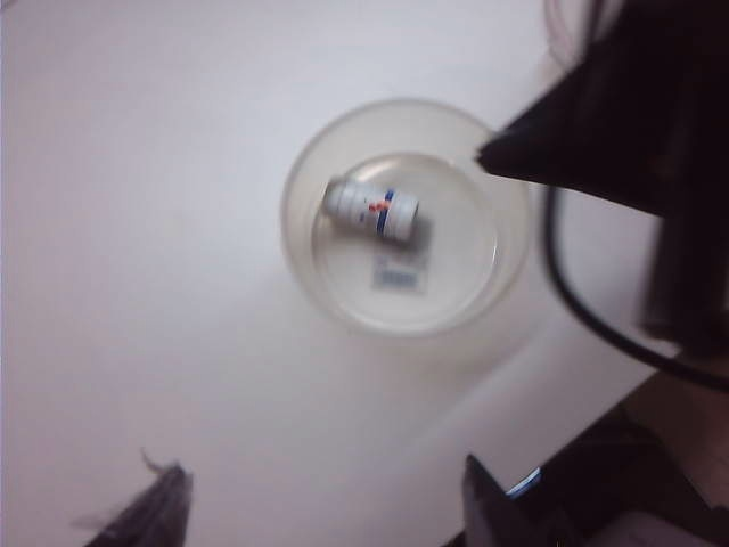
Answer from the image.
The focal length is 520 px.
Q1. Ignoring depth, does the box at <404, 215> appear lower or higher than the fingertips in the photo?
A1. Higher.

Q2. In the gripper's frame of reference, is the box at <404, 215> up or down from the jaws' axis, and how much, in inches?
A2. 2.2 inches down.

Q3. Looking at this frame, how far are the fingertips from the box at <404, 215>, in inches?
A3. 10.5 inches.

